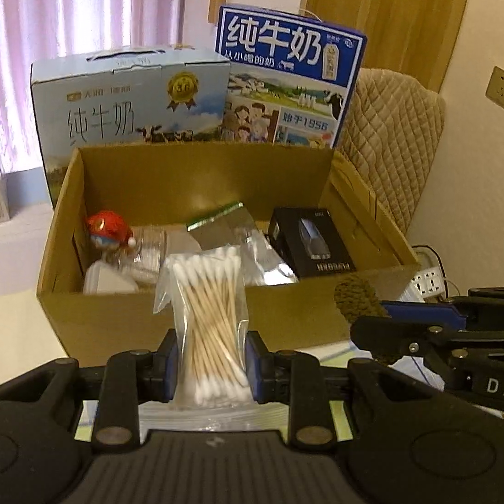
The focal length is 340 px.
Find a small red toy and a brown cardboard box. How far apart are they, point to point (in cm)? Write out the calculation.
Small red toy: pixel (110, 233), depth ≈ 35.9 cm
Brown cardboard box: pixel (167, 183), depth ≈ 41.7 cm
Difference in the image plane ≈ 8.5 cm
Depth difference = 41.7 - 35.9 = 5.8 cm
Distance = √(difference in the image plane² + depth difference²) = √(8.5² + 5.8²) = 10.3 cm
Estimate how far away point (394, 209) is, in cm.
86.1
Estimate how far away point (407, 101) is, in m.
0.644
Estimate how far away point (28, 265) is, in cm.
39.4
